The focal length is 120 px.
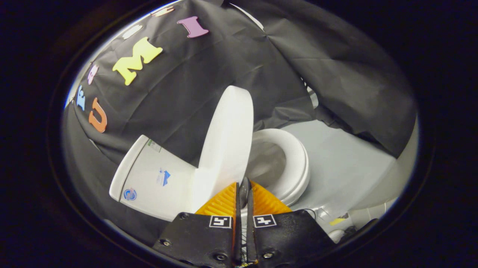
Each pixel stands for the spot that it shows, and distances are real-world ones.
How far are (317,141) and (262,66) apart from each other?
77.3cm

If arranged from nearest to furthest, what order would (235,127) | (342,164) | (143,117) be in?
1. (235,127)
2. (342,164)
3. (143,117)

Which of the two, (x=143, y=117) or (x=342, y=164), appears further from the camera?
(x=143, y=117)

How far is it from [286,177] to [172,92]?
90.4 centimetres

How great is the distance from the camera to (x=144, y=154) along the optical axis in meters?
0.352

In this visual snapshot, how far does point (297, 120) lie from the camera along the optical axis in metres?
1.029

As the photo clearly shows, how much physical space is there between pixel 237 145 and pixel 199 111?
2.866 ft

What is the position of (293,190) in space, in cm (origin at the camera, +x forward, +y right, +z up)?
(27.0, 13.6, -17.0)

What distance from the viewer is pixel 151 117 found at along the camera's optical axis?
0.734 metres

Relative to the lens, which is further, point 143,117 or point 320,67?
point 143,117

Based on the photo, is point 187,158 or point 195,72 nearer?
point 195,72

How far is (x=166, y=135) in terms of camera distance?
2.919ft

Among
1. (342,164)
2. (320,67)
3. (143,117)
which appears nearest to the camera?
(320,67)

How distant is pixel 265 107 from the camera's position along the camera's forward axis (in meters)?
1.017

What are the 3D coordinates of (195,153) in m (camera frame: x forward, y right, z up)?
(1.119, -0.464, -0.204)

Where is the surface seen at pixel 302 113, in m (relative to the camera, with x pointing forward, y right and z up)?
(0.985, 0.554, 0.235)

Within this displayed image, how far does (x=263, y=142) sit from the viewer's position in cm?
45.5

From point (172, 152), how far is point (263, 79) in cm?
109.2

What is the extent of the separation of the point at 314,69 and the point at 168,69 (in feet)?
3.048

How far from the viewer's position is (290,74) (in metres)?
0.761

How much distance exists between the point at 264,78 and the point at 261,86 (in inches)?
3.30

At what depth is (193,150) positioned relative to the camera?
3.573 ft

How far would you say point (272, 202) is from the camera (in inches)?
3.44
